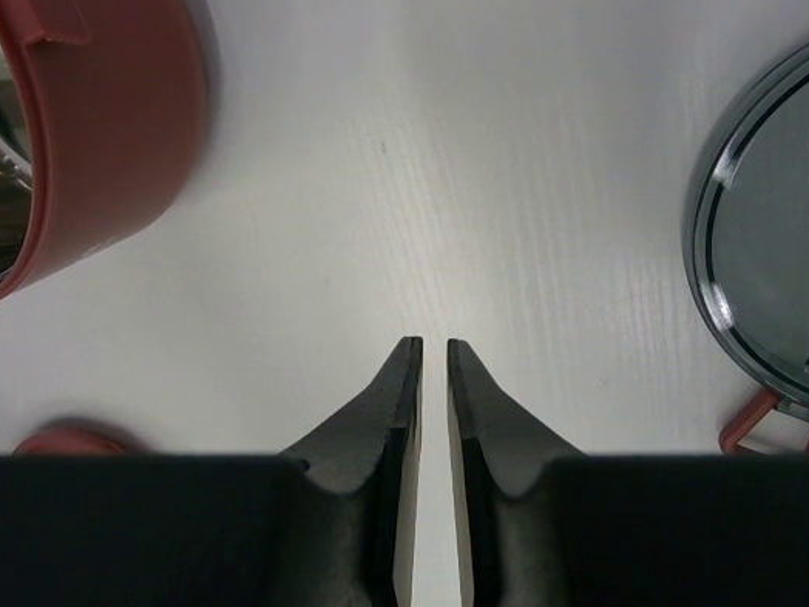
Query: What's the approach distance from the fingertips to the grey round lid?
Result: 57 mm
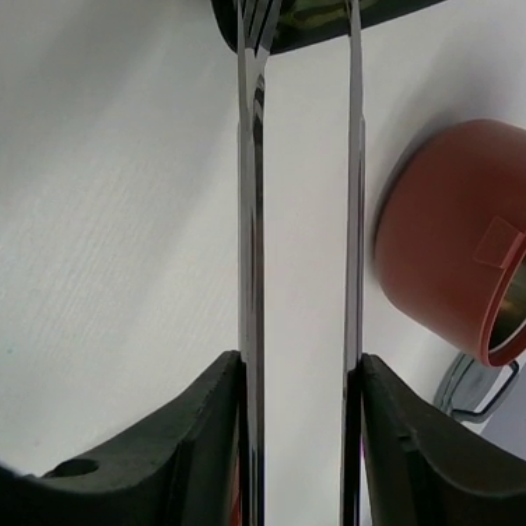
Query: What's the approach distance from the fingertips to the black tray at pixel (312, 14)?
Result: 133 mm
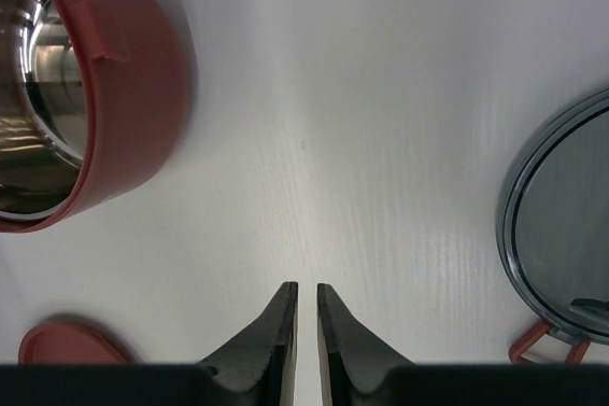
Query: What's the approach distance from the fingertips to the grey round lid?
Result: 70 mm
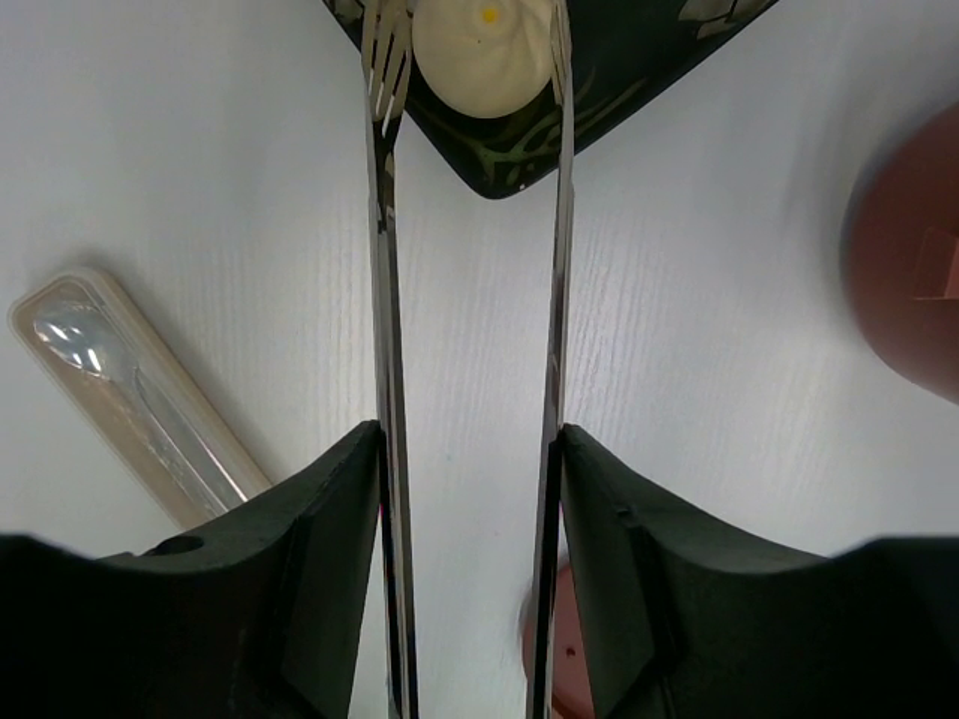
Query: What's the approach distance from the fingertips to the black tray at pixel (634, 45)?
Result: 177 mm
